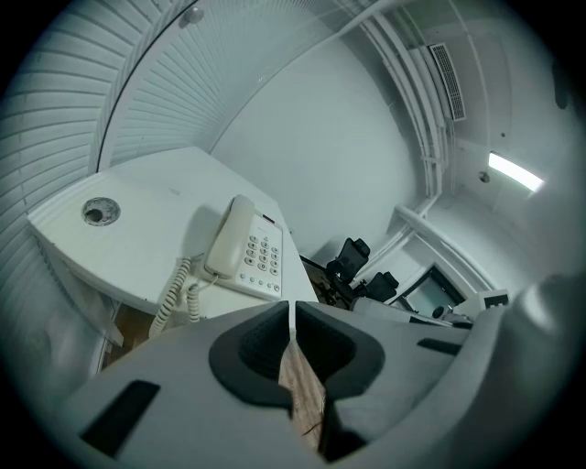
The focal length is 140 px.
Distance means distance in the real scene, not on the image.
The vector from the spot at pixel (x=186, y=235) to the spot at pixel (x=225, y=177) has a length of 47 cm.
The distance from the camera to the spot at pixel (x=346, y=124) is 127 cm.
The distance from the camera to the spot at pixel (x=346, y=158) is 152 cm.
The estimated depth of the spot at pixel (x=186, y=235) from the camera is 21 cm.
